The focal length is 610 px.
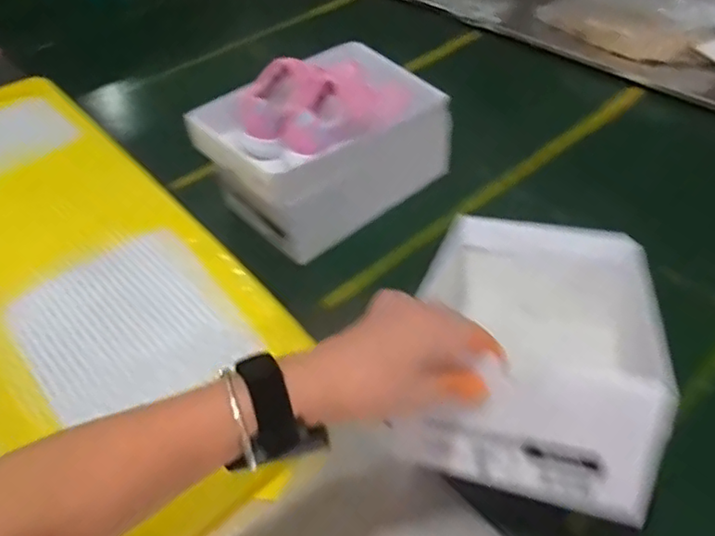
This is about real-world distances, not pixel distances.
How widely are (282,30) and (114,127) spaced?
0.432 meters

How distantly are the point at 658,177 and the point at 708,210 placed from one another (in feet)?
0.251

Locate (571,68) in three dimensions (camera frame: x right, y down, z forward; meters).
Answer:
(0.416, -0.388, 1.173)

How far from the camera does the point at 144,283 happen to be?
0.686 metres

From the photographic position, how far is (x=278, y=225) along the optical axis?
0.772 m

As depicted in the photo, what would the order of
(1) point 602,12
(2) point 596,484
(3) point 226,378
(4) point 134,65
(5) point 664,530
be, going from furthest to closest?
(4) point 134,65 → (1) point 602,12 → (5) point 664,530 → (2) point 596,484 → (3) point 226,378

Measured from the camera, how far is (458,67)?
1.225 metres

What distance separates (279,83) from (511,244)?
369 mm

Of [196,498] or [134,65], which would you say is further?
[134,65]

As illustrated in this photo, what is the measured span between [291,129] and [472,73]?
606 millimetres

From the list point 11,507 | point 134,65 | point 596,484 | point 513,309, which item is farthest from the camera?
point 134,65

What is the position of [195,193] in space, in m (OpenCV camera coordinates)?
(-0.303, -0.141, 1.131)

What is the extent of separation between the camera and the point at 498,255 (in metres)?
0.670

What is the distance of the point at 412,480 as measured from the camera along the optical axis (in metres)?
0.576

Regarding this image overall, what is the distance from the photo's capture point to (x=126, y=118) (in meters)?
1.272

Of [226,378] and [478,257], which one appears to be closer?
[226,378]

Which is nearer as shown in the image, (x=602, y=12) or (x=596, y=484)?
(x=596, y=484)

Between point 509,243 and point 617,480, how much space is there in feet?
0.961

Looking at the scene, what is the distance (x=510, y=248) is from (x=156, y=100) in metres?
0.934

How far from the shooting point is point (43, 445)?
0.326 metres

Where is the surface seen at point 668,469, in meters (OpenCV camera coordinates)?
(0.370, 0.240, 0.748)

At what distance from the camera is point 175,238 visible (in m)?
0.702

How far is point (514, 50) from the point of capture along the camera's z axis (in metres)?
1.213
